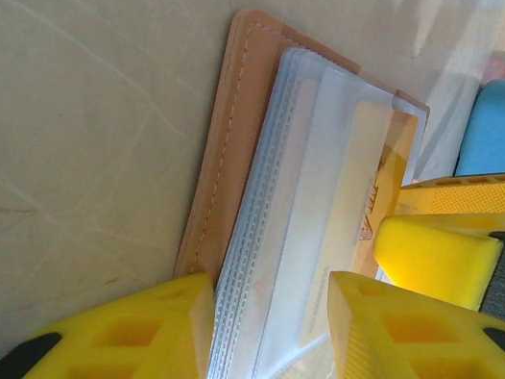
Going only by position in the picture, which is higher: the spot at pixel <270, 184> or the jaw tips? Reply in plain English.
In the picture, the spot at pixel <270, 184> appears higher than the jaw tips.
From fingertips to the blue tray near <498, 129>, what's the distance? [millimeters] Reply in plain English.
Straight-line range from the fingertips to the blue tray near <498, 129>: 293mm.
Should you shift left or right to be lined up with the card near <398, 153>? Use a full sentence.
Relative to my fingers, the card near <398, 153> is on my right.
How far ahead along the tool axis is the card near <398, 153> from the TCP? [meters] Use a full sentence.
The gripper's remaining advance to be level with the card near <398, 153> is 0.073m.
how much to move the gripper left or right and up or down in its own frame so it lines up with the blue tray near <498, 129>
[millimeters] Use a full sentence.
Aligning the claw with the blue tray near <498, 129> in the end effector's frame takes 192mm to the right and 48mm down.
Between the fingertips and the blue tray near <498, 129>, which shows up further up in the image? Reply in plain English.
The blue tray near <498, 129> is further up in the image.
